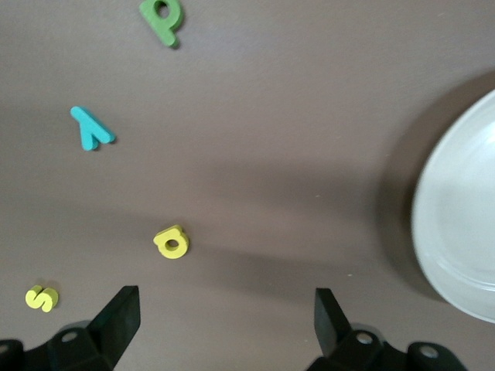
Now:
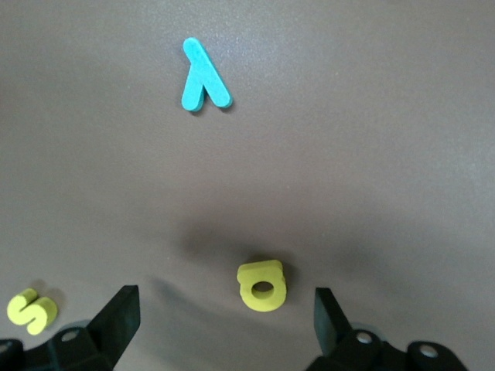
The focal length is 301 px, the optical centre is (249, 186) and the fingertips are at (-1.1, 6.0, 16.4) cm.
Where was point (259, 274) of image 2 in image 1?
[166, 235]
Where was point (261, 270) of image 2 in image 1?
[166, 233]
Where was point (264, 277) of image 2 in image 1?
[169, 236]
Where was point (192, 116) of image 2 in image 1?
[93, 152]
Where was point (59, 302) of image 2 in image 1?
[57, 288]
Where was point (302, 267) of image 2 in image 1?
[192, 224]
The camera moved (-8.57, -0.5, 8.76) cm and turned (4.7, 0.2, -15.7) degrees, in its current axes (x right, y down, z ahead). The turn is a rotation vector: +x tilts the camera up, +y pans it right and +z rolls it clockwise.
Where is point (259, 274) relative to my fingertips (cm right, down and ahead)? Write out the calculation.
In image 1: (166, 235)
Lens distortion: small
Corrected for the turn = (166, 235) rotated by (-4.7, -0.2, 15.7) degrees = (150, 235)
Parallax in x = 150 - 259 = -109 px
Pixels from centre = 150 - 249 = -99 px
Depth = (focal length * move right - pixels from centre * move ahead) / parallax = (301 * (-8.57) - (-99) * 8.76) / (-109) = (-2579.57 - (-867.24)) / (-109) = -1712.33 / (-109) = 15.7 cm
Right of the camera = (x - centre x) * depth / focal length = (259 - 249) * 15.7 / 301 = 0.5 cm
Down from the camera = (y - centre y) * depth / focal length = (274 - 186) * 15.7 / 301 = 4.6 cm
Offset = (right, down, depth) - fingertips = (0.5, 4.6, 15.7) - (-1.1, 6.0, 16.4) = (1.6, -1.4, -0.7) cm
Is that point where the fingertips would close? maybe
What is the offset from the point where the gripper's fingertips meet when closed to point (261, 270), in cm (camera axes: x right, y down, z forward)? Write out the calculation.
In image 1: (166, 233)
Lens distortion: small
Corrected for the turn = (166, 233) rotated by (-4.7, -0.2, 15.7) degrees = (151, 234)
Parallax in x = 151 - 261 = -110 px
Pixels from centre = 151 - 249 = -98 px
Depth = (focal length * move right - pixels from centre * move ahead) / parallax = (301 * (-8.57) - (-98) * 8.76) / (-110) = (-2579.57 - (-858.48)) / (-110) = -1721.09 / (-110) = 15.6 cm
Right of the camera = (x - centre x) * depth / focal length = (261 - 249) * 15.6 / 301 = 0.6 cm
Down from the camera = (y - centre y) * depth / focal length = (270 - 186) * 15.6 / 301 = 4.4 cm
Offset = (right, down, depth) - fingertips = (0.6, 4.4, 15.6) - (-1.1, 6.0, 16.4) = (1.7, -1.6, -0.8) cm
Is that point where the fingertips would close? maybe
